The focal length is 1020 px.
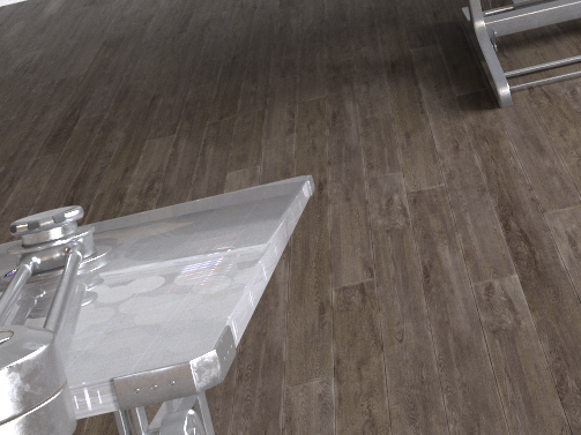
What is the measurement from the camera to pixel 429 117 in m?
3.25

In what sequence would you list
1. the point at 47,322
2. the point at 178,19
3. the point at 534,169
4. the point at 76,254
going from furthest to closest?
the point at 178,19, the point at 534,169, the point at 76,254, the point at 47,322

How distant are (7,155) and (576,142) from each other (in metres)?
2.15

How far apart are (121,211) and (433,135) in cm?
99

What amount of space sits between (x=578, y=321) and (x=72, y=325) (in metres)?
1.43

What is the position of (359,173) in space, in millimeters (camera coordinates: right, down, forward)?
(204, -129, 3025)

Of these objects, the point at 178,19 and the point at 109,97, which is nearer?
the point at 109,97

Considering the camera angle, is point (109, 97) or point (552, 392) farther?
point (109, 97)

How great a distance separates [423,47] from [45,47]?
7.14 feet

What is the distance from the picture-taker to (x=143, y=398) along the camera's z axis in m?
0.78

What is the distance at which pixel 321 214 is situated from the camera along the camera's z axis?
287cm

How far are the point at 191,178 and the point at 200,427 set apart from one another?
205 cm

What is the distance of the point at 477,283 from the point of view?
2.38 meters

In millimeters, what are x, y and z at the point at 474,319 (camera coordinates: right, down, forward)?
(403, 221, 2270)

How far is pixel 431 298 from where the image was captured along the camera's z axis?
7.81ft

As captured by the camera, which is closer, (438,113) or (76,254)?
(76,254)

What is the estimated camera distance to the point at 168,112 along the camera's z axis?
3877mm

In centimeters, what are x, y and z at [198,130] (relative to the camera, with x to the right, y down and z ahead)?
(-33, -31, 364)

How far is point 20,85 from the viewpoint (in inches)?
183

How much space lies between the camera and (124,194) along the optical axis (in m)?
3.33

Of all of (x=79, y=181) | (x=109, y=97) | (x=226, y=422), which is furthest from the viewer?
(x=109, y=97)

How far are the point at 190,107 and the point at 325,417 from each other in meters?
1.97

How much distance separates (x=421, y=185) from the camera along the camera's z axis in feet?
9.40
